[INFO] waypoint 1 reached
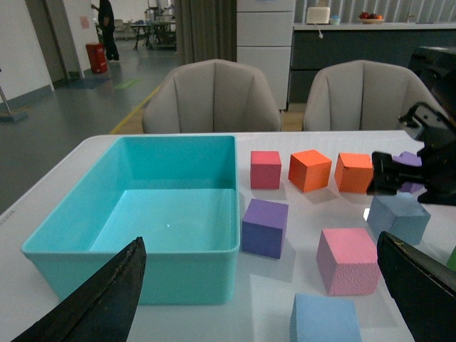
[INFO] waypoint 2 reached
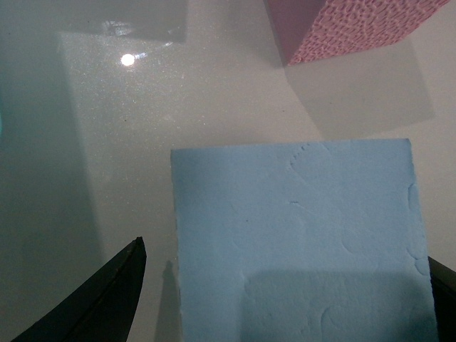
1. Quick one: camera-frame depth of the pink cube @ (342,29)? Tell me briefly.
Roughly 11.0 centimetres.
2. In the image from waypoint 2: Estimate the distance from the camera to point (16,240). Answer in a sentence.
The depth is 11.9 centimetres.
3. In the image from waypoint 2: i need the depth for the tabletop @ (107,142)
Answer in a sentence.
It's roughly 12.7 centimetres from the lens.
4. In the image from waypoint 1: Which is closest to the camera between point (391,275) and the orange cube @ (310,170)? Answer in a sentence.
It looks like point (391,275) is nearer.
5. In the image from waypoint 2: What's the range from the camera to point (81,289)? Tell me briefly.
Around 7.4 centimetres.
